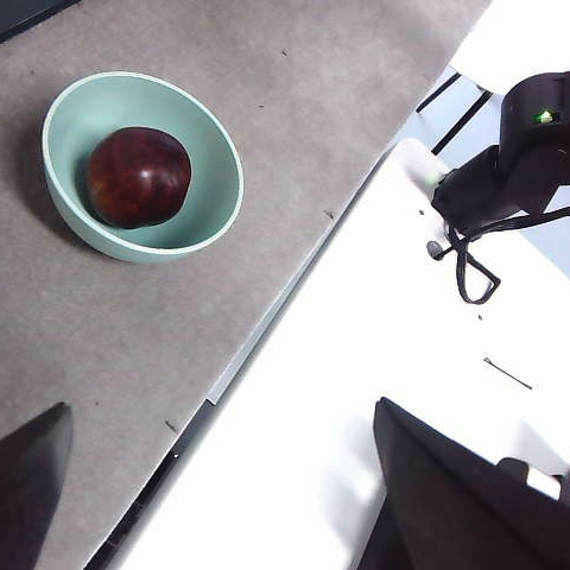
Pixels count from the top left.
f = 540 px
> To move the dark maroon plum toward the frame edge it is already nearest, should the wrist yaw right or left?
Right.
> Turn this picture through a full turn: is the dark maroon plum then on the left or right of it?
Left.
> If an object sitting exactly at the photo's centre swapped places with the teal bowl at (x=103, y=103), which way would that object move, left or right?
Left.
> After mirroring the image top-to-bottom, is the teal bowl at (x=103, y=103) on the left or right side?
Left.
